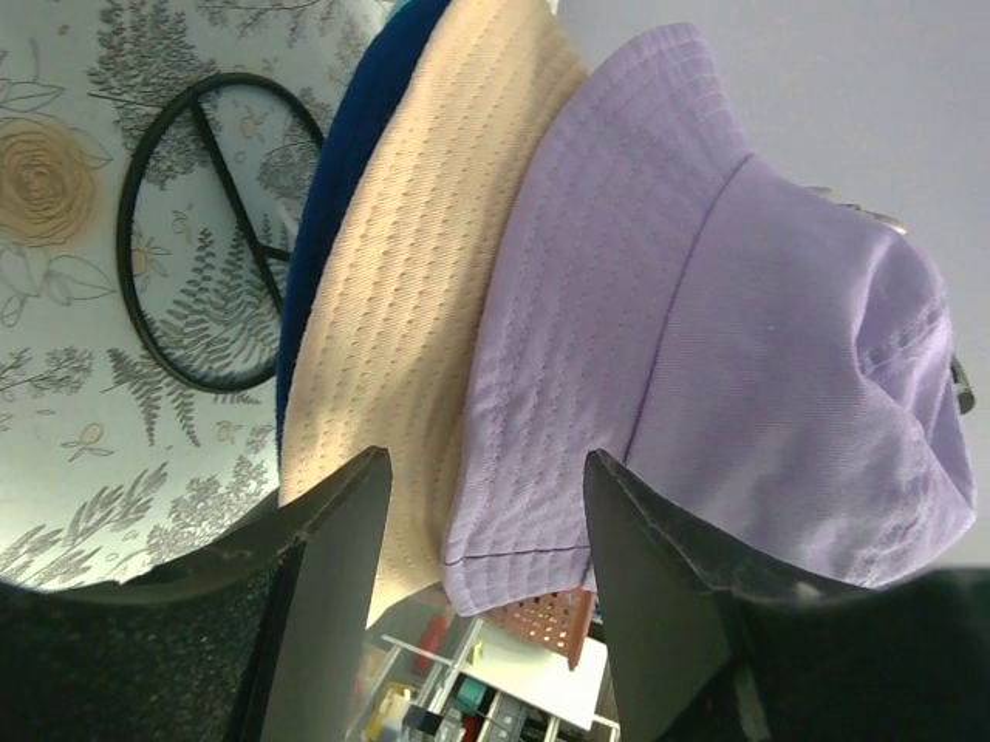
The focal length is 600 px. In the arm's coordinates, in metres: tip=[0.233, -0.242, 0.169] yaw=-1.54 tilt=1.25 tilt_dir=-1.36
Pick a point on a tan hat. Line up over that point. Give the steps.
Tan hat: pixel (382, 367)
Where the gripper would land: (353, 421)
Offset right in the image ≈ 0.009 m
Offset up in the image ≈ 0.013 m
Image right, in the arm's axes = (cos(yaw), sin(yaw)) = (cos(-1.54), sin(-1.54)) = (0.031, -1.000)
Image up, in the arm's axes = (-sin(yaw), cos(yaw)) = (1.000, 0.031)
Move = offset right · image right + offset up · image up = 0.009 · (0.031, -1.000) + 0.013 · (1.000, 0.031) = (0.013, -0.009) m
New position = tip + move = (0.233, -0.242) + (0.013, -0.009) = (0.246, -0.251) m
Length of the move = √(0.013² + (-0.009)²) = 0.016 m
Already lined up (within 0.02 m)? 0.016 < 0.02, so yes
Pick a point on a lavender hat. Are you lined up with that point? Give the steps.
Lavender hat: pixel (699, 320)
Where the gripper would land: (353, 421)
Offset right in the image ≈ 0.061 m
Offset up in the image ≈ 0.010 m
Image right, in the arm's axes = (cos(yaw), sin(yaw)) = (cos(-1.54), sin(-1.54)) = (0.031, -1.000)
Image up, in the arm's axes = (-sin(yaw), cos(yaw)) = (1.000, 0.031)
Move = offset right · image right + offset up · image up = 0.061 · (0.031, -1.000) + 0.010 · (1.000, 0.031) = (0.012, -0.061) m
New position = tip + move = (0.233, -0.242) + (0.012, -0.061) = (0.245, -0.303) m
Length of the move = √(0.012² + (-0.061)²) = 0.062 m
Lined up (within 0.02 m)? 0.062 ≥ 0.02, so no
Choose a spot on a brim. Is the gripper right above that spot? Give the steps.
Brim: pixel (641, 153)
Where the gripper would land: (353, 421)
Offset right in the image ≈ 0.088 m
Offset up in the image ≈ 0.047 m
Image right, in the arm's axes = (cos(yaw), sin(yaw)) = (cos(-1.54), sin(-1.54)) = (0.031, -1.000)
Image up, in the arm's axes = (-sin(yaw), cos(yaw)) = (1.000, 0.031)
Move = offset right · image right + offset up · image up = 0.088 · (0.031, -1.000) + 0.047 · (1.000, 0.031) = (0.050, -0.087) m
New position = tip + move = (0.233, -0.242) + (0.050, -0.087) = (0.283, -0.329) m
Length of the move = √(0.050² + (-0.087)²) = 0.100 m
Lined up (within 0.02 m)? 0.100 ≥ 0.02, so no
